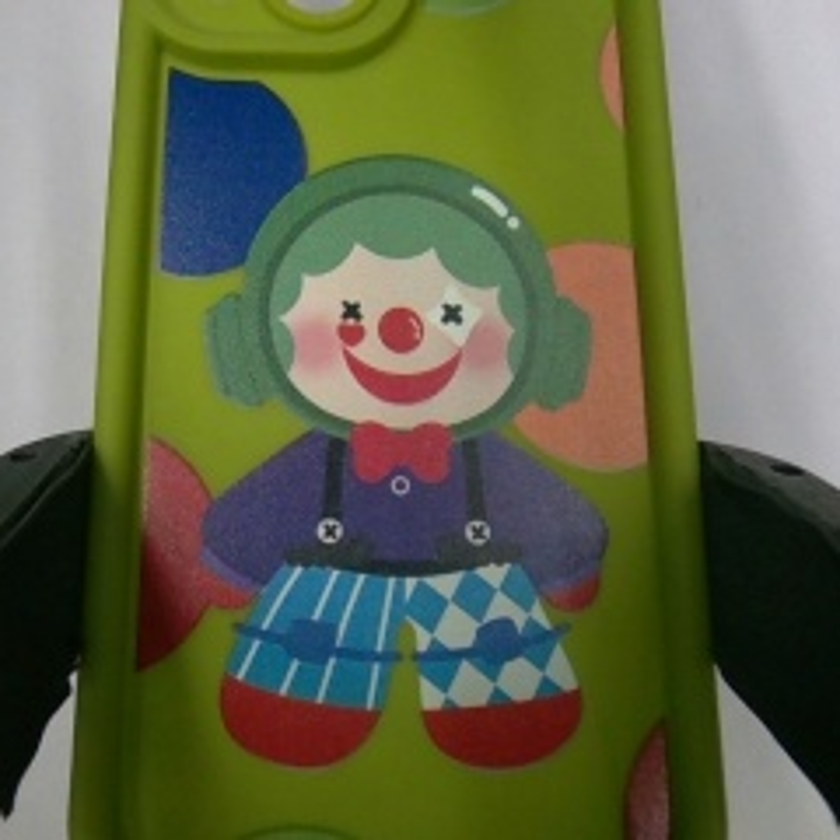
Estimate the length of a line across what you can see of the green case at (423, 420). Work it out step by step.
Physical size ≈ 6.6 cm
Endpoints: (96, 420), (691, 420)
Size in the image = 691 - 96 = 595 px
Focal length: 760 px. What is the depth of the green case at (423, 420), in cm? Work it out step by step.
Distance from the camera = focal length × physical size / size in the image = 760 × 6.6 / 595 = 8.4 cm
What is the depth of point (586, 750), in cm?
8.0
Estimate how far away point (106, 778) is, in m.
0.08
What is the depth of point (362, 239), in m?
0.09
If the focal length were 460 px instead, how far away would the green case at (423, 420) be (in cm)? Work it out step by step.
Distance from the camera = focal length × physical size / size in the image = 460 × 6.6 / 595 = 5.1 cm
